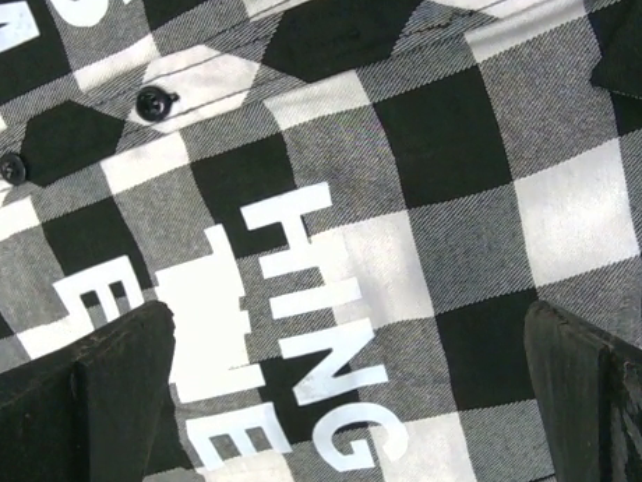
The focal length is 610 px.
Someone facing the camera is told to glance toward the black button at <157, 101>. With 12 o'clock straight ahead, should they glance nearer 3 o'clock or 9 o'clock?
Answer:
3 o'clock
If this image were split down the middle into two tiles, which tile would hold the black button at <157, 101>, left or right?
Answer:
left
